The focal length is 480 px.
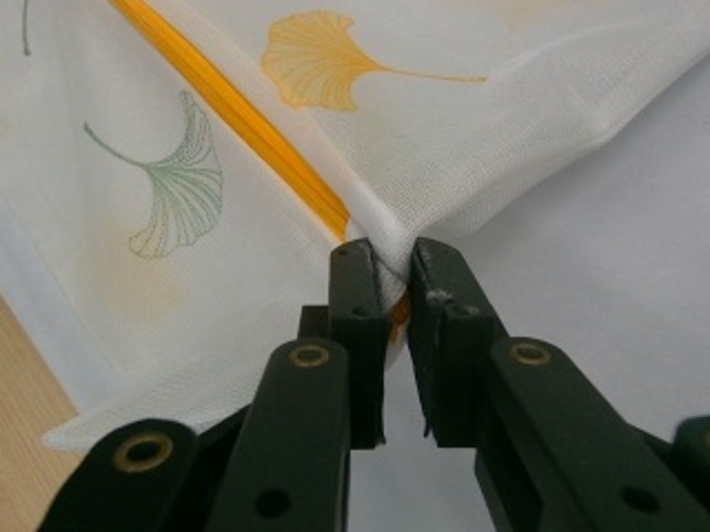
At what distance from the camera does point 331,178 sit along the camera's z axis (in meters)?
0.129

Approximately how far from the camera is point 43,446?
18.4 cm

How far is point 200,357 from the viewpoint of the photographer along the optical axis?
0.164 metres

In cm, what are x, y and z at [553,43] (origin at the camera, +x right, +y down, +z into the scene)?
(6.4, -7.2, 15.3)

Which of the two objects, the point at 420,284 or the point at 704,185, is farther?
the point at 704,185

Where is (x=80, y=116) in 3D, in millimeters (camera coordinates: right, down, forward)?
(-118, -65, 209)

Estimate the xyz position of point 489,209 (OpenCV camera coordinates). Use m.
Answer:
(0.036, -0.015, 0.128)

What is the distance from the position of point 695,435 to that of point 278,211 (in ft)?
0.440

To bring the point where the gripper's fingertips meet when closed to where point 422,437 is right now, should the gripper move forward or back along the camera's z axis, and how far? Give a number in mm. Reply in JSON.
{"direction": "forward", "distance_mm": 24}

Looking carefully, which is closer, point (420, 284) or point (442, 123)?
point (420, 284)

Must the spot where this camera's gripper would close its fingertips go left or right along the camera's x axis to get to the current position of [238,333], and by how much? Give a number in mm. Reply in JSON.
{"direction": "left", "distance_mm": 49}

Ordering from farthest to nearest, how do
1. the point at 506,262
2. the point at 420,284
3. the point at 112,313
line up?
the point at 112,313 → the point at 506,262 → the point at 420,284

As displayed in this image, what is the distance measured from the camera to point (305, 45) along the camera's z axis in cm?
18.0

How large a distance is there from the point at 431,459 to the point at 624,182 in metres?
0.099

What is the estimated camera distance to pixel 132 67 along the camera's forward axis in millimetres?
201

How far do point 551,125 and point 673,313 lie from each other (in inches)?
2.41

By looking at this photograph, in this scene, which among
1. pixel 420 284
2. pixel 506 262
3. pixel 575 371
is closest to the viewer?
pixel 575 371

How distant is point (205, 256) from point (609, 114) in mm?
137

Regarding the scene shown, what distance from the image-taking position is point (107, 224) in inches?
7.45

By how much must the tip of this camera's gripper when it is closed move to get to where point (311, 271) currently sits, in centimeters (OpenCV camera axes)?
(-2.4, -0.7, 4.3)

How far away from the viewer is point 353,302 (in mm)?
81

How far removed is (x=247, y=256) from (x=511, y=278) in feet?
0.292

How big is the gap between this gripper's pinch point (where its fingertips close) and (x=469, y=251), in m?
0.045

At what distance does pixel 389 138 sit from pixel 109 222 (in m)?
0.117

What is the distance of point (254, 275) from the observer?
6.62 inches

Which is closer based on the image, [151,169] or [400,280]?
[400,280]

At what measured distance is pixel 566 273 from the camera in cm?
13.9
